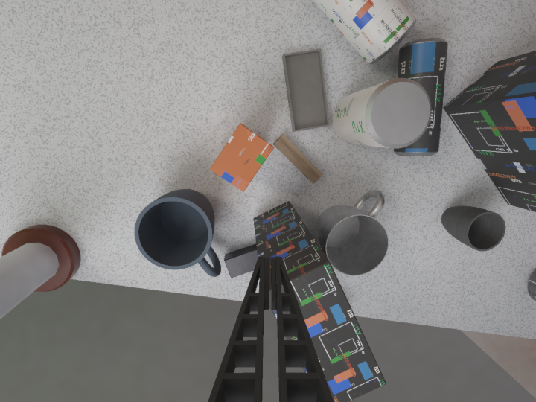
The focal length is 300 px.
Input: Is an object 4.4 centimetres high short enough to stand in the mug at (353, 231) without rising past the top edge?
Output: Yes.
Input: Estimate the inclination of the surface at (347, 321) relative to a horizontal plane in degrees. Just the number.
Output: 0
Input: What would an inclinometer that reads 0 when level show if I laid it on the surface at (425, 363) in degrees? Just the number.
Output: 90
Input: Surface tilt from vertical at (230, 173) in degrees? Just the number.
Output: 90
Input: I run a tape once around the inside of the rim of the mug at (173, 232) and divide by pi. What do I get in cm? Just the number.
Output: 7.6
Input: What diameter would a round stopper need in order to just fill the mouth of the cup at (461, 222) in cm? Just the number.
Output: 4.7
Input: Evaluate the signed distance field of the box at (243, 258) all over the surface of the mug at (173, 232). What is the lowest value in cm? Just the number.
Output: 0.8
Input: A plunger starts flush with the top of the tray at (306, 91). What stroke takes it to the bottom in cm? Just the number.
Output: 0.8
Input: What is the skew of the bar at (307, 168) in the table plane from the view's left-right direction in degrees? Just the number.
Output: 44
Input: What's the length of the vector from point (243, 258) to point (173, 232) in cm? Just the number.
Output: 10.3
